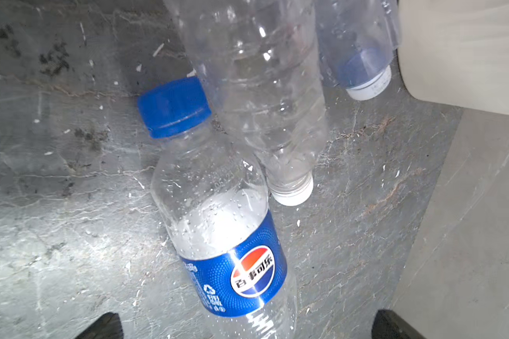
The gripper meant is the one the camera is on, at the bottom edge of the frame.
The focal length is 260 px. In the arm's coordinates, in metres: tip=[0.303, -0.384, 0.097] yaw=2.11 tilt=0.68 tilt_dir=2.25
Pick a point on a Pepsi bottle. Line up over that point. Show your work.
Pepsi bottle: pixel (223, 243)
Spot straight below the gripper: (188, 263)
Offset right in the picture ≈ 0.013 m
Offset up in the picture ≈ 0.012 m
Picture right, in the arm's axes = (cos(yaw), sin(yaw)) = (cos(2.11), sin(2.11)) = (-0.513, 0.858)
Picture up, in the arm's axes = (-sin(yaw), cos(yaw)) = (-0.858, -0.513)
Move = offset right * picture right + offset up * picture up = 0.013 * (-0.513, 0.858) + 0.012 * (-0.858, -0.513) = (-0.017, 0.005) m
Goal = tip + move = (0.303, -0.384) + (-0.017, 0.005) = (0.286, -0.379) m
Distance to move = sqrt((-0.017)^2 + 0.005^2) = 0.018 m
Lined up to begin with (within 0.02 m)? 0.018 < 0.02, so yes
